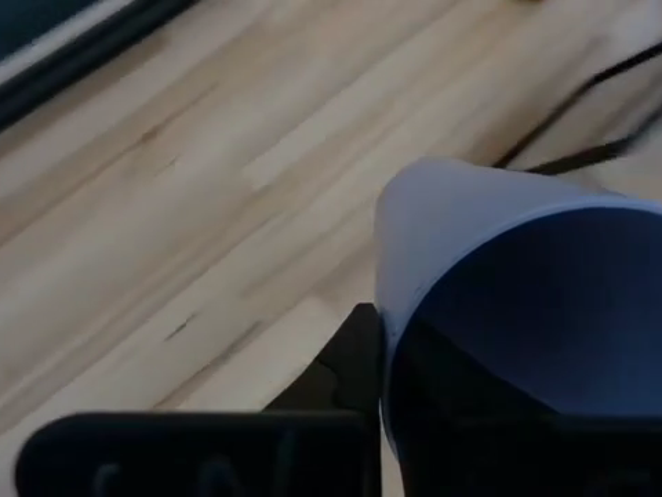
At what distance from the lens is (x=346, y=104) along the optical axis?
41.0 centimetres

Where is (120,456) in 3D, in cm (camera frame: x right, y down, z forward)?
(-1.6, 1.6, 3.5)

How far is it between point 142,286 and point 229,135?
0.145 m

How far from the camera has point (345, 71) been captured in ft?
1.350

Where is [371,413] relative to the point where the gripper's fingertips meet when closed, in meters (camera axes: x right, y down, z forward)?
(-0.008, 0.002, -0.049)

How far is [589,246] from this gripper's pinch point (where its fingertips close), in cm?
7.4

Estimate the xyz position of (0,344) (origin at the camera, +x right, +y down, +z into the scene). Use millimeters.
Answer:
(-250, 73, 341)

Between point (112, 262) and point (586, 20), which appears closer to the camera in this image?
point (112, 262)

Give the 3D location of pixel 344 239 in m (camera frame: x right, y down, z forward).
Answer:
(0.012, -0.008, 0.404)

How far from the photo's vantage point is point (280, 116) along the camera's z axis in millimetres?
396

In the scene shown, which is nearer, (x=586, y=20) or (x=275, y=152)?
(x=275, y=152)

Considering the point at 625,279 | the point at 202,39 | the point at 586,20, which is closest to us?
the point at 625,279

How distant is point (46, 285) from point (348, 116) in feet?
0.939

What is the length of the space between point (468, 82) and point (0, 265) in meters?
0.437

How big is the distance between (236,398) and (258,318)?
0.069m

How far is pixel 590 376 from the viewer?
0.124m

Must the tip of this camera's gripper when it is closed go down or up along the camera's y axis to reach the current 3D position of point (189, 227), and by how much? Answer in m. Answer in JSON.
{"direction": "up", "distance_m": 0.038}

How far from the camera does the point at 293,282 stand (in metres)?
0.393

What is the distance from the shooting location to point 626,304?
0.398 ft

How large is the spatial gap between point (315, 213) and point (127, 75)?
0.191 m

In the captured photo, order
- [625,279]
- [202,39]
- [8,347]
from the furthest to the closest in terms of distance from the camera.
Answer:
[202,39] > [8,347] > [625,279]

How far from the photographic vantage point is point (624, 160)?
297mm

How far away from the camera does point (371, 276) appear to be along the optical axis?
40.8cm

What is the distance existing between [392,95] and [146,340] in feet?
1.004

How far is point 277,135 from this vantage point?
395mm

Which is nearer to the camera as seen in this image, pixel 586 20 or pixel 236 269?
pixel 236 269

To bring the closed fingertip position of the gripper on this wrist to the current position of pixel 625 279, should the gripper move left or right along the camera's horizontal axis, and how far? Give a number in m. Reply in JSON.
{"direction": "right", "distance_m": 0.069}
